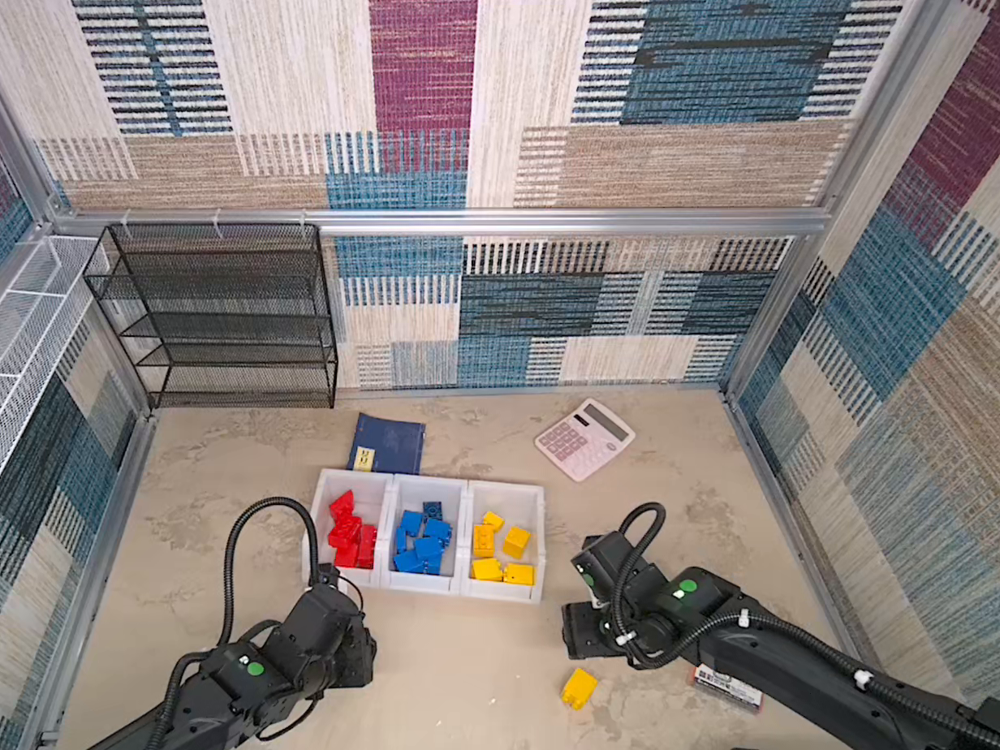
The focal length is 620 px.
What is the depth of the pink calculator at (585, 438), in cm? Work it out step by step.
Physical size ≈ 12.5 cm
Edge pixels: (564, 413), (606, 463)
Size in pixels = sqrt((606 - 564)^2 + (463 - 413)^2) = 65 px
Depth = focal length * physical size / size in pixels = 620 * 12.5 / 65 = 119.2 cm
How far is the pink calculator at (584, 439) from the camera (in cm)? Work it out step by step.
Physical size ≈ 15.5 cm
Edge pixels: (553, 465), (615, 413)
Size in pixels = sqrt((615 - 553)^2 + (465 - 413)^2) = 81 px
Depth = focal length * physical size / size in pixels = 620 * 15.5 / 81 = 118.6 cm
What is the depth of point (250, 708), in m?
0.56
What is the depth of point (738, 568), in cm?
97.7
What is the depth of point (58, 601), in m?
0.97
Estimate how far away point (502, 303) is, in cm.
111.8
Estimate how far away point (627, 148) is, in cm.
89.4
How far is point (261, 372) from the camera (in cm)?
121.2
